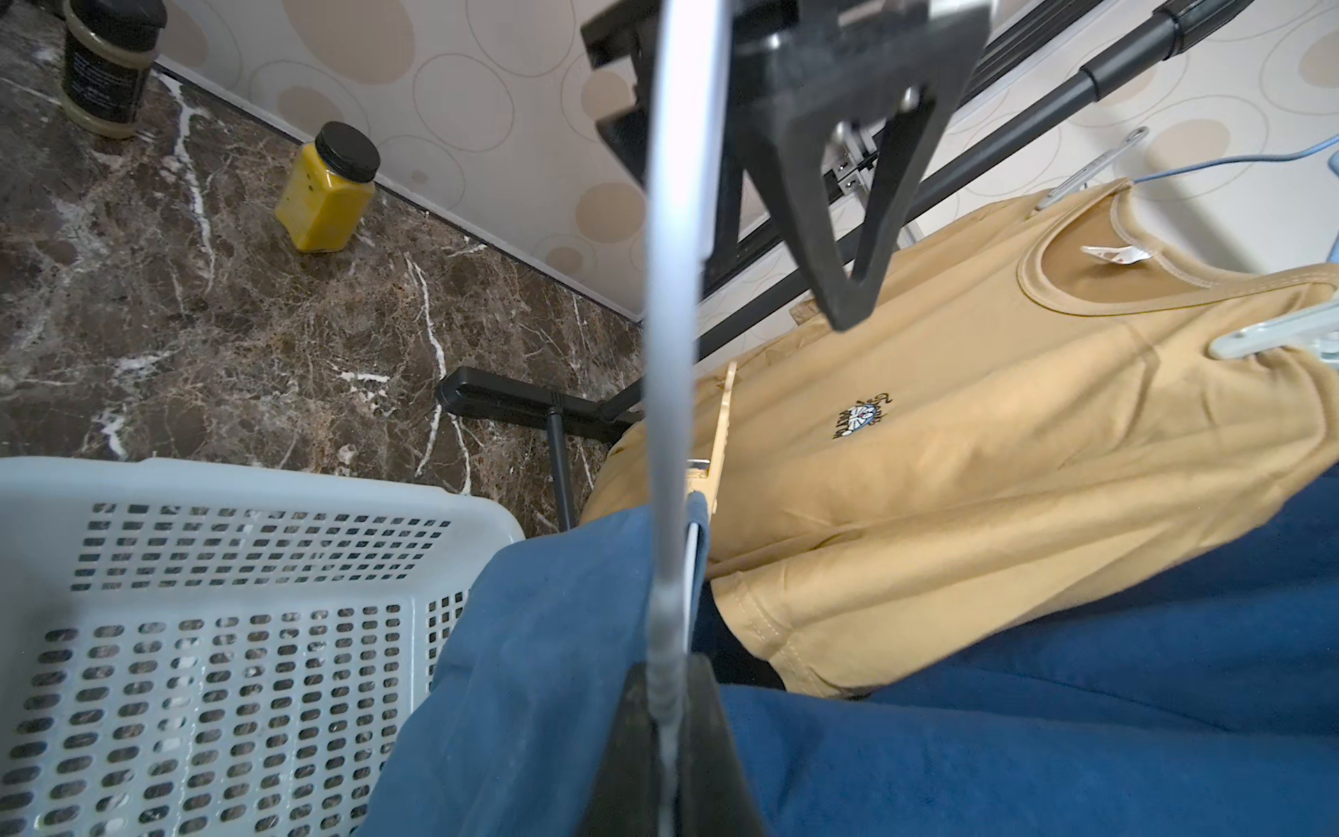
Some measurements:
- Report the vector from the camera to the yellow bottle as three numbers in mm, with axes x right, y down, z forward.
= (-273, -166, 374)
